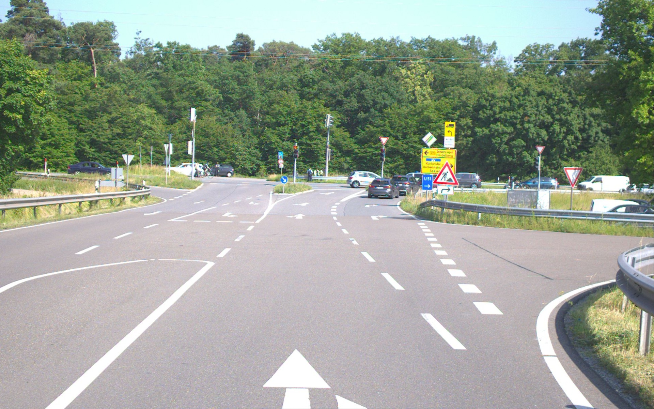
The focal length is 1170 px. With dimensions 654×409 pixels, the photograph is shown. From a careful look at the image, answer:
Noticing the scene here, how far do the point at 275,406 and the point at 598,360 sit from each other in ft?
12.5

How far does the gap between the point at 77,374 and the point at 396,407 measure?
105 inches

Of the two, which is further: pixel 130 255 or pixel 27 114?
pixel 27 114

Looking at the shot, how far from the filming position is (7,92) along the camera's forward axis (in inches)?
2558

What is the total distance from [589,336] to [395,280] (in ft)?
23.5

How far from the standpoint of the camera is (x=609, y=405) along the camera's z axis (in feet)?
27.2

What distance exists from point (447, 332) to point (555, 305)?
354 centimetres

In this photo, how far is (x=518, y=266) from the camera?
22.8 meters

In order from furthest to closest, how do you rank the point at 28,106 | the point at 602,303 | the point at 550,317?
the point at 28,106 → the point at 602,303 → the point at 550,317

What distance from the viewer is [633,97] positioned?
4420 centimetres

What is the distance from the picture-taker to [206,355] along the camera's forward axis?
10290mm

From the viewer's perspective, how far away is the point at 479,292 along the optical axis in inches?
667

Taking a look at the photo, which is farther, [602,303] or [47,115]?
[47,115]

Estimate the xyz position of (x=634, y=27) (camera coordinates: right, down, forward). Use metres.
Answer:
(10.71, -5.95, 40.39)

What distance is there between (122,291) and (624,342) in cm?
730

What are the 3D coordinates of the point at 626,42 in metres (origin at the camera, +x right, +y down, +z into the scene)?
(10.44, -5.41, 40.43)

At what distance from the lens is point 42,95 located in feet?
220

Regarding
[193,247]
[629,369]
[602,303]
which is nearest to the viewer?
[629,369]

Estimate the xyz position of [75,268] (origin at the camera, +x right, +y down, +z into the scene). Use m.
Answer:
(-4.20, 1.13, 19.61)

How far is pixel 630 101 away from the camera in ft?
145

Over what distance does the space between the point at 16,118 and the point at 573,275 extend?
167 feet

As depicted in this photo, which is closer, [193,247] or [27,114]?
[193,247]

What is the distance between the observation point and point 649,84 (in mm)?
39982
